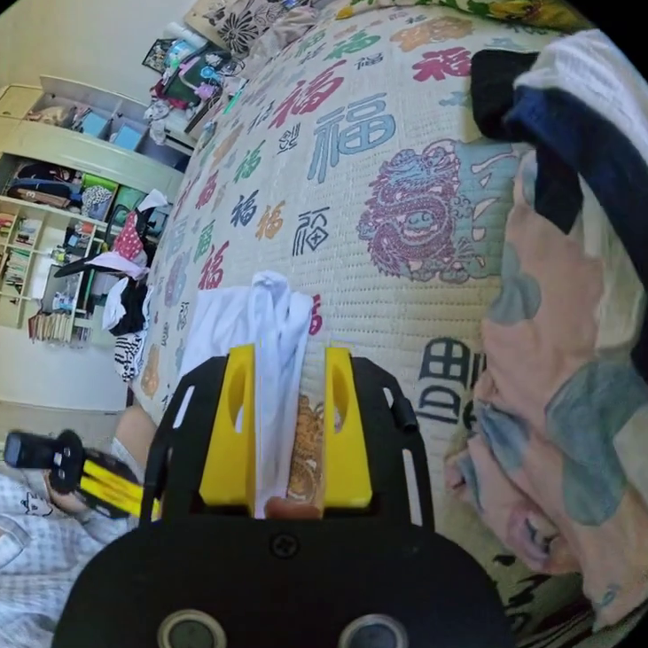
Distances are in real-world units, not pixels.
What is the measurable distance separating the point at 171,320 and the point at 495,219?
25.65 inches

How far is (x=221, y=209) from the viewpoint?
488 millimetres

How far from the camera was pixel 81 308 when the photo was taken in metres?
1.583

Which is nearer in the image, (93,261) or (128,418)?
(128,418)

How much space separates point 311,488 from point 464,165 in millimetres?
344

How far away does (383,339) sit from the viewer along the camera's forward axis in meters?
0.209

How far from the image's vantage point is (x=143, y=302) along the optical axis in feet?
2.413

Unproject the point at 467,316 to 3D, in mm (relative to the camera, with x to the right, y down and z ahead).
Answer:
(109, -8, 175)

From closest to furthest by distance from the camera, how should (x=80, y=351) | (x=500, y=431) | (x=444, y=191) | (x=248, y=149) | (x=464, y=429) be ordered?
(x=500, y=431) → (x=464, y=429) → (x=444, y=191) → (x=248, y=149) → (x=80, y=351)

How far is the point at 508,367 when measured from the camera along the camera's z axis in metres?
0.133

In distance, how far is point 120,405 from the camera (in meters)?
2.162

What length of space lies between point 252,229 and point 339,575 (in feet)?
1.374

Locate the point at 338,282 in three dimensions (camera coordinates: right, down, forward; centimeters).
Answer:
(1.5, -4.2, 25.1)

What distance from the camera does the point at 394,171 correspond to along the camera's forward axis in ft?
0.780

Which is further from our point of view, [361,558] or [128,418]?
[128,418]

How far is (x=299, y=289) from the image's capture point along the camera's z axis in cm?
28.3

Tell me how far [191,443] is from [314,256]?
24.6 cm

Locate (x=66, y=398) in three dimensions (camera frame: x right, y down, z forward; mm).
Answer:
(-2739, 716, 1651)

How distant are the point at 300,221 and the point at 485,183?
0.708ft

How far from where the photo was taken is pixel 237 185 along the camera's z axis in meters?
0.460

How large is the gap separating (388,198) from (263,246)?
18.8cm

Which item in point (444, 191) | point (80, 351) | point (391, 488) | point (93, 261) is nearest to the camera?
point (391, 488)

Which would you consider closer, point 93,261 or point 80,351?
point 93,261
